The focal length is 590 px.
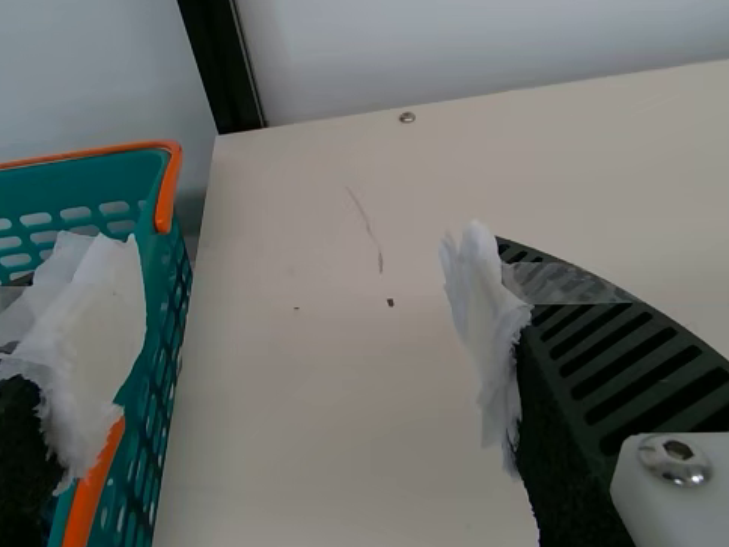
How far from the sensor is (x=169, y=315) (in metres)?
0.330

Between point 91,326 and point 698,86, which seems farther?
point 698,86

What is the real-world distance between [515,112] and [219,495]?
1.128 feet

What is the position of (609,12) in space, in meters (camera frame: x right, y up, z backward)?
(0.199, 0.213, -0.475)

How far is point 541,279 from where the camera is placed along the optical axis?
0.106m

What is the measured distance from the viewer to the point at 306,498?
0.271m

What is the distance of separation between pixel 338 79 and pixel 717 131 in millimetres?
288

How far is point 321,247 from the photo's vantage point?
37.6cm

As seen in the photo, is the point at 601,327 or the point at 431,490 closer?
the point at 601,327

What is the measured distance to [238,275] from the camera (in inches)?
14.43

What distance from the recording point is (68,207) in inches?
16.95

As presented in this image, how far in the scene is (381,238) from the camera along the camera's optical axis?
37.7cm

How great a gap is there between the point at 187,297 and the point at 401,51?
26.8 centimetres

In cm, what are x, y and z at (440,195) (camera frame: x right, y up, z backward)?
(5.1, 5.3, -39.9)

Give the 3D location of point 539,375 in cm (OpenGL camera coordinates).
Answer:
(2.6, -1.5, -8.9)

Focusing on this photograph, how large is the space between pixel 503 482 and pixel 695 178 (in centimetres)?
24.9

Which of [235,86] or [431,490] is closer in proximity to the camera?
[431,490]

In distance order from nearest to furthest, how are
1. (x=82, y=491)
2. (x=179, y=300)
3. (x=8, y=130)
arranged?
(x=82, y=491) → (x=179, y=300) → (x=8, y=130)

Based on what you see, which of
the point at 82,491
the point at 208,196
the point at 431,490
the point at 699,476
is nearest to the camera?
the point at 699,476

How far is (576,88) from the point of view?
0.468m

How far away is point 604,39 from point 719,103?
0.349ft

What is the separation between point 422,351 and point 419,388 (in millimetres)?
22

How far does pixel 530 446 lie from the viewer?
0.094 m
